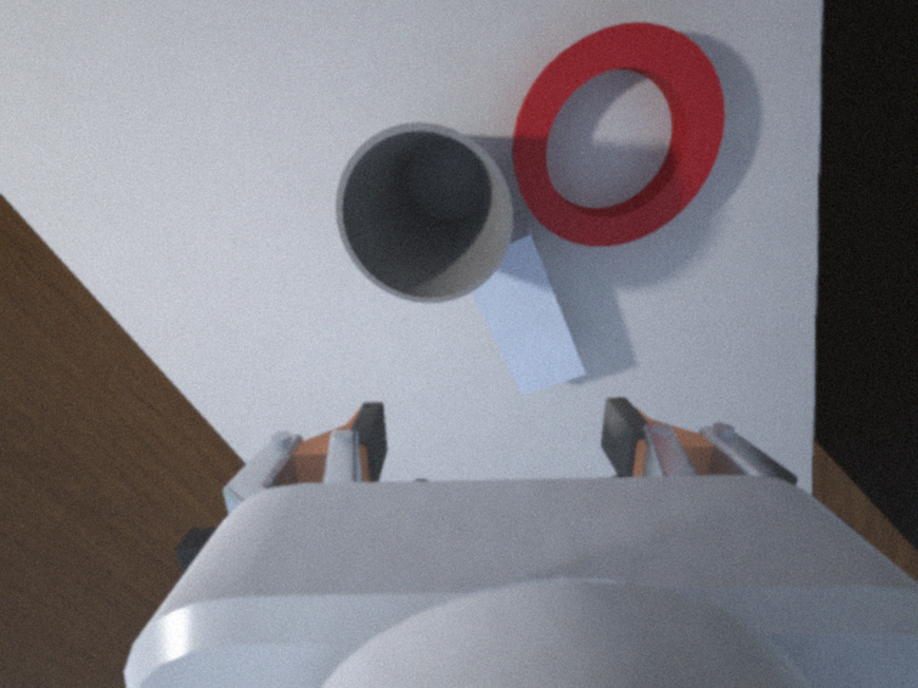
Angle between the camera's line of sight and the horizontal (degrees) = 58
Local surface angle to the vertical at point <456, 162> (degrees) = 90
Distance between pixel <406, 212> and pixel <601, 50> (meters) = 0.133
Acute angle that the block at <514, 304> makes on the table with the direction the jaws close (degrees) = 65
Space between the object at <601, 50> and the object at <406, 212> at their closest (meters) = 0.013
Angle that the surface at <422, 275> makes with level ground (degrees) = 83
